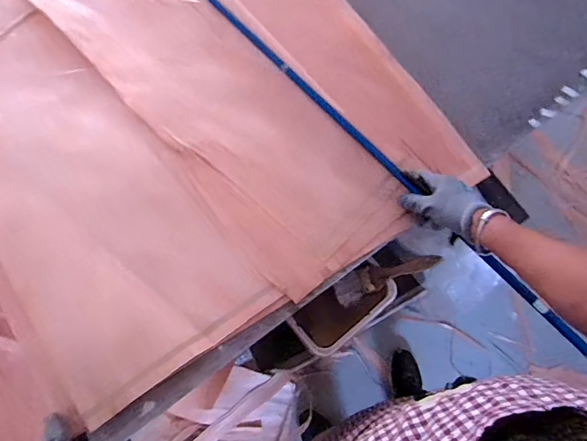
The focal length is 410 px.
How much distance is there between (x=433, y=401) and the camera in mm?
342

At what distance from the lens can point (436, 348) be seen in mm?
1323

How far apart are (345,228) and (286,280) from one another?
0.120 meters

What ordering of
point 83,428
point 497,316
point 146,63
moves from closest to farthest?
point 83,428 < point 146,63 < point 497,316

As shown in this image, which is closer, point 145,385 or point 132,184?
point 145,385

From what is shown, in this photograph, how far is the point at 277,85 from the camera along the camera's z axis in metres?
0.678

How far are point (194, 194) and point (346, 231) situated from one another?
0.231 m

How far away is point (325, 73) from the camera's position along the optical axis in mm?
712

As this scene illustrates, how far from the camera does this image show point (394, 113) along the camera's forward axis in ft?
2.287

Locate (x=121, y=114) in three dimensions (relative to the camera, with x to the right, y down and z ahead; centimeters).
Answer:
(-26.8, -16.6, 64.3)

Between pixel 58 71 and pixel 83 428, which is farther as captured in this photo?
pixel 58 71

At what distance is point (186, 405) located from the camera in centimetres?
118.0

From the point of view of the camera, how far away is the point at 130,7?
2.411 feet

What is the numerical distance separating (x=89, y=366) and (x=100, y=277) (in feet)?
0.368

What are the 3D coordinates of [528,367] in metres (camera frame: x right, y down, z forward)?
(0.754, 0.471, 1.318)

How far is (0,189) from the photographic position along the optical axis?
0.579 meters

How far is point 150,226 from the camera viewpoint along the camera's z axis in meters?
0.587

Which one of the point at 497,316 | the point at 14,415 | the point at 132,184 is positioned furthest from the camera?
the point at 497,316

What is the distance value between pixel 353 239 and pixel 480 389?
31.6cm

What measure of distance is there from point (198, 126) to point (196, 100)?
0.162 feet

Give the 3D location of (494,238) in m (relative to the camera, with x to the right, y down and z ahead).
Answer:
(0.239, 0.021, 0.490)

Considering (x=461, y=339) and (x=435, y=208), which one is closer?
(x=435, y=208)
